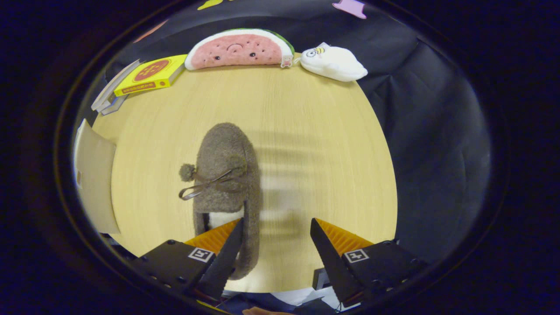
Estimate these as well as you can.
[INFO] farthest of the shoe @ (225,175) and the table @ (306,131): The table.
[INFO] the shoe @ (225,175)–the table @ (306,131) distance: 17.0 cm.
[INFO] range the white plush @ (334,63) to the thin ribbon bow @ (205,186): 40.0 cm.
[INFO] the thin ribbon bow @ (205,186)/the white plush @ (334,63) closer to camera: The thin ribbon bow.
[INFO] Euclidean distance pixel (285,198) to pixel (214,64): 40.1 cm.
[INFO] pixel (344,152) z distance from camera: 25.1 cm.
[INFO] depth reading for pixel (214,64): 24.8 cm.
